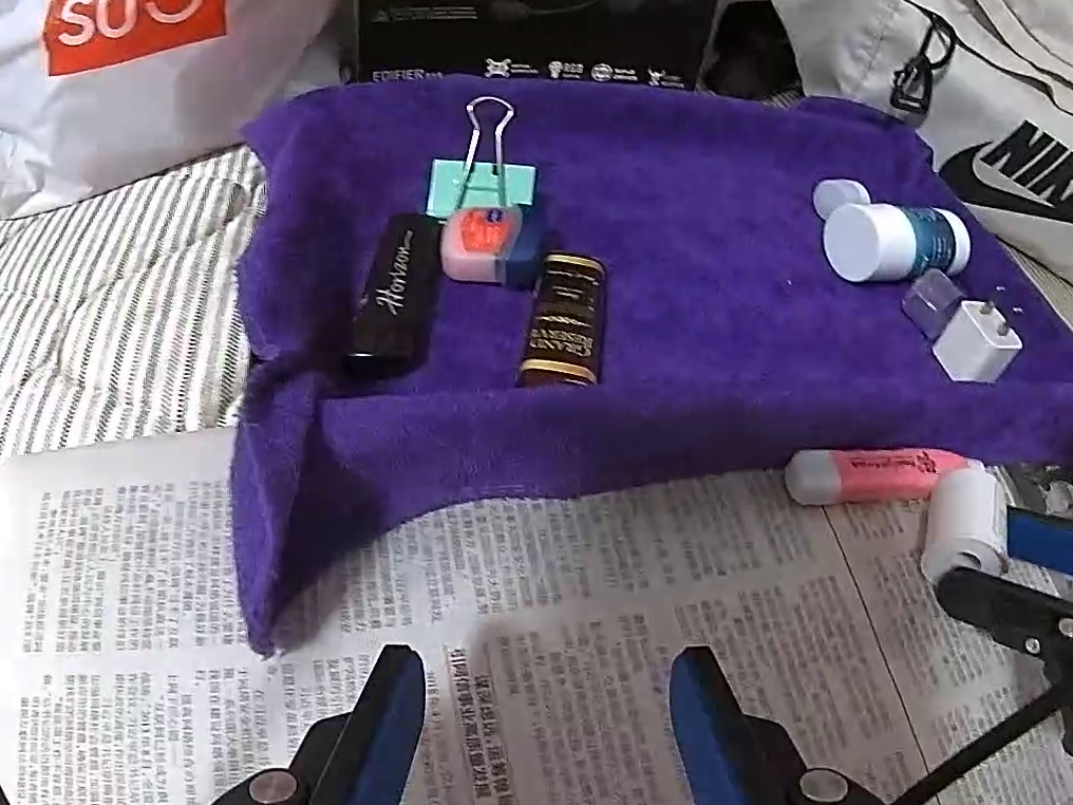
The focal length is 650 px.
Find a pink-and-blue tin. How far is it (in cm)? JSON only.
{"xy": [477, 245], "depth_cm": 21.1}
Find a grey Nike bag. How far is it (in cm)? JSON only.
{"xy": [1012, 101], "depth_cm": 25.2}
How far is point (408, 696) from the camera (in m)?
0.106
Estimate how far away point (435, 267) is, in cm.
21.9
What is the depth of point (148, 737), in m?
0.132
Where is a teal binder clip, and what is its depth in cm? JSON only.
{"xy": [483, 182], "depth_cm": 23.7}
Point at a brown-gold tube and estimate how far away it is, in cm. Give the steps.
Pixel: (563, 319)
Opposite edges: (530, 318), (603, 327)
Size in the image = √((603 - 530)² + (327 - 318)²) = 74 px
Real size ≈ 2.4 cm
Distance from the camera = focal length · real size / size in the image = 650 · 2.4 / 74 = 21.1 cm
